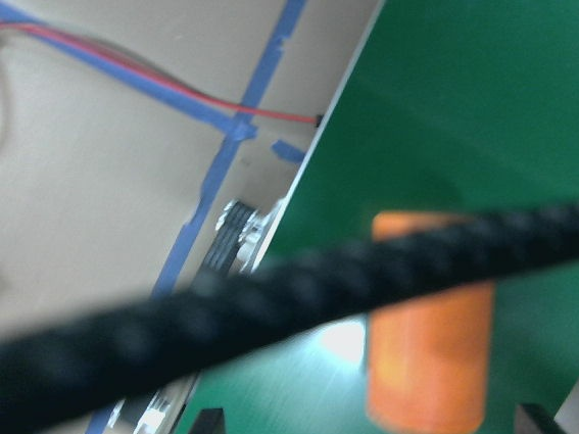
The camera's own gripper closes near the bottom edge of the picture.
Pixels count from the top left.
Input: Lateral offset direction of the orange cylinder relative to the TCP: left or right?
Output: right
Input: Do the fingers need to come up or go down in the wrist cam's view to aim at the orange cylinder?
Output: up
Input: How far should the end effector advance along its axis to be level with the orange cylinder? Report lengths in centimeters.
Output: 2.1 cm
